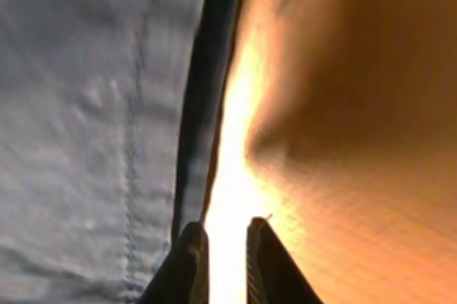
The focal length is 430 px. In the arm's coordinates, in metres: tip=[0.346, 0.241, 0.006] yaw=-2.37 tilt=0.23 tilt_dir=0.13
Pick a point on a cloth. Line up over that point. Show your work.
Cloth: pixel (5, 60)
Where the gripper would land: (238, 205)
Offset right in the picture ≈ -0.064 m
Offset up in the picture ≈ 0.037 m
Picture right, in the arm's axes = (cos(yaw), sin(yaw)) = (cos(-2.37), sin(-2.37)) = (-0.717, -0.697)
Picture up, in the arm's axes = (-sin(yaw), cos(yaw)) = (0.697, -0.717)
Move = offset right * picture right + offset up * picture up = -0.064 * (-0.717, -0.697) + 0.037 * (0.697, -0.717) = (0.072, 0.018) m
Goal = tip + move = (0.346, 0.241) + (0.072, 0.018) = (0.418, 0.259) m
Distance to move = sqrt(0.072^2 + 0.018^2) = 0.074 m
Already lined up (within 0.02 m)? 0.074 >= 0.02, so no
